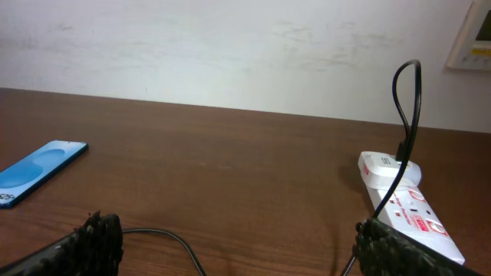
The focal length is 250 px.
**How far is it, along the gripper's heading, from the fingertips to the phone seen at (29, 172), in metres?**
0.243 m.

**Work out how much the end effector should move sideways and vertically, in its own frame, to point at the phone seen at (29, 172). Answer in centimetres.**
Left 32.6 cm, down 13.3 cm.

